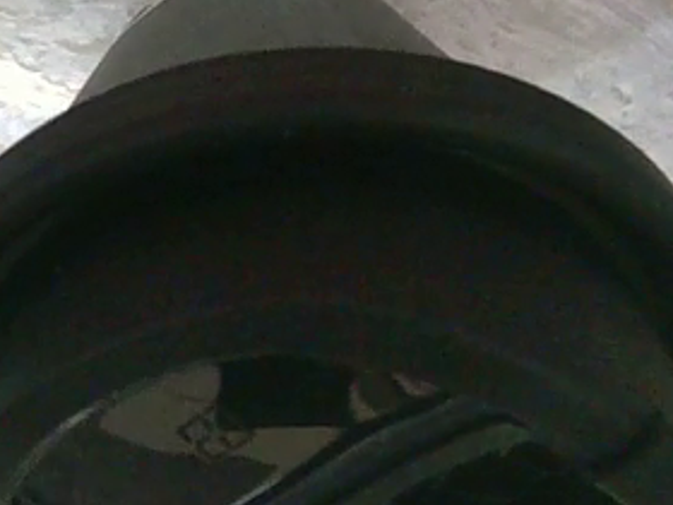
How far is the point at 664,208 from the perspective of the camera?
3.36 inches

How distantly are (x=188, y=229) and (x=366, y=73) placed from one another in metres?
0.02

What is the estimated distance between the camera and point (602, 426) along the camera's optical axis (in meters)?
0.08

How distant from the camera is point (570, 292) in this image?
0.268 ft

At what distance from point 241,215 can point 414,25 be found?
12.3cm

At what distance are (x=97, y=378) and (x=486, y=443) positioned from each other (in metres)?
0.03

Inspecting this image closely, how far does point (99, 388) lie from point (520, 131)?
4.0 centimetres

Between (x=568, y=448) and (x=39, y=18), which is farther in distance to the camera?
(x=39, y=18)

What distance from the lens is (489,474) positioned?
83 mm

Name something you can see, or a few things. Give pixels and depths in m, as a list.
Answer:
- black lid (306, 359): 0.078 m

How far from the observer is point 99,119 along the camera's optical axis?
0.08m

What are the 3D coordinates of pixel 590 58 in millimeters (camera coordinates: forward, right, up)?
(199, 51, 40)

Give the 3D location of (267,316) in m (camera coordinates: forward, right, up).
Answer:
(0.072, -0.005, -0.005)

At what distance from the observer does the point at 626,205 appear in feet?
0.28

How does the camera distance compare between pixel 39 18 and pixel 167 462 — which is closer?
pixel 167 462

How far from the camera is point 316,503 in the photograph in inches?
3.35

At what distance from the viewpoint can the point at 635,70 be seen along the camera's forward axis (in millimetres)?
201
